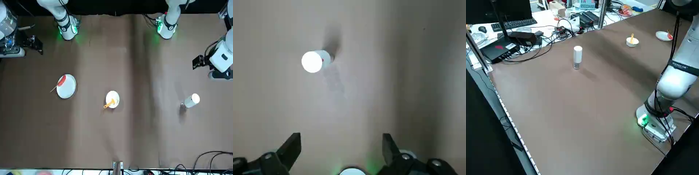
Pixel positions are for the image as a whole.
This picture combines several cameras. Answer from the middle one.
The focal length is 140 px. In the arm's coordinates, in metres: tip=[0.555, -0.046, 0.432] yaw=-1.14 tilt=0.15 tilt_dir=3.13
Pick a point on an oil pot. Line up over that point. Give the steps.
Oil pot: pixel (315, 60)
Going straight down, the gripper lands at: (356, 74)
Error right in the image ≈ -0.112 m
Error up in the image ≈ 0.065 m
Image right, in the arm's axes = (cos(yaw), sin(yaw)) = (cos(-1.14), sin(-1.14)) = (0.418, -0.909)
Image up, in the arm's axes = (-sin(yaw), cos(yaw)) = (0.909, 0.418)
Move = error right × image right + error up × image up = -0.112 × (0.418, -0.909) + 0.065 × (0.909, 0.418) = (0.012, 0.129) m
Target = tip + move = (0.555, -0.046) + (0.012, 0.129) = (0.567, 0.083) m
Distance to move = √(0.012² + 0.129²) = 0.130 m
Already lined up (within 0.02 m)? 0.130 ≥ 0.02, so no
